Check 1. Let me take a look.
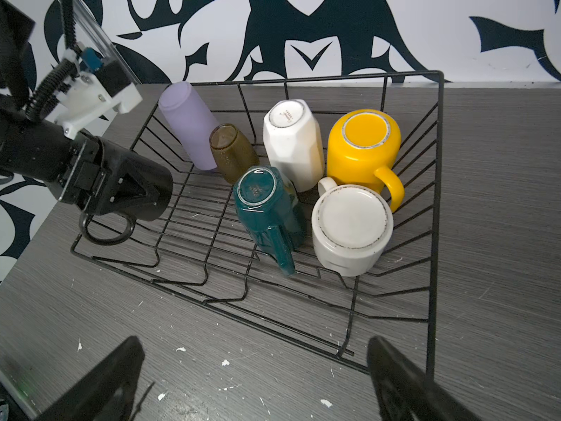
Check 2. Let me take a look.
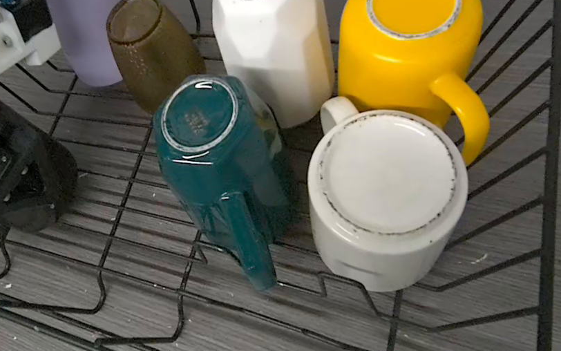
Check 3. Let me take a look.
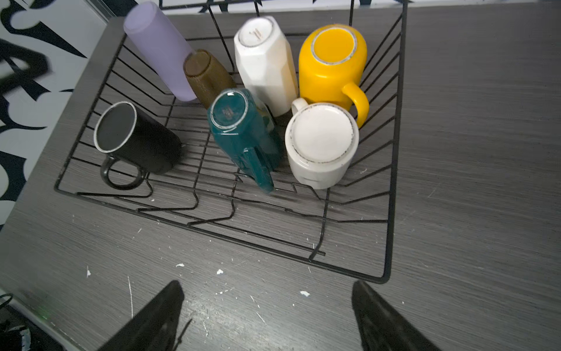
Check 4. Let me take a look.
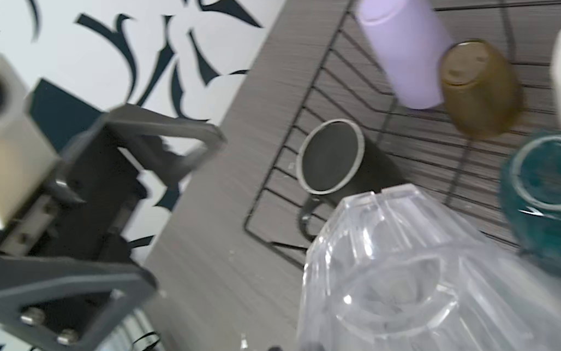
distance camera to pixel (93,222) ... 241mm.
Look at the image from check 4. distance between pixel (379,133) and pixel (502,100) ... 175mm.
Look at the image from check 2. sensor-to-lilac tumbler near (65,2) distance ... 362mm.
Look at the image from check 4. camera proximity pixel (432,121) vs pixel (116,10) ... Pixel (432,121).
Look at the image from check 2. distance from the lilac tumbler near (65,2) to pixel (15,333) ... 269mm.
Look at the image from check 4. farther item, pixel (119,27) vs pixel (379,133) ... Pixel (119,27).
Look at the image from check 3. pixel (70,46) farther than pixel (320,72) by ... 358mm.
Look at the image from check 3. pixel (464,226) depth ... 255mm.
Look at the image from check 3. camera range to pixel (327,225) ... 296mm.
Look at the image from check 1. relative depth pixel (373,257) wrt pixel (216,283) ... -113mm.
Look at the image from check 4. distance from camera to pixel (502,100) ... 332mm.
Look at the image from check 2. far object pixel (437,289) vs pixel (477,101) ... Pixel (437,289).
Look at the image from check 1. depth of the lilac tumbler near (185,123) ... 368mm.
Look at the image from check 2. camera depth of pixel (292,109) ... 359mm.
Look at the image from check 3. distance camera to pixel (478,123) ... 282mm.
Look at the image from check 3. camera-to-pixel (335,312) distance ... 264mm.
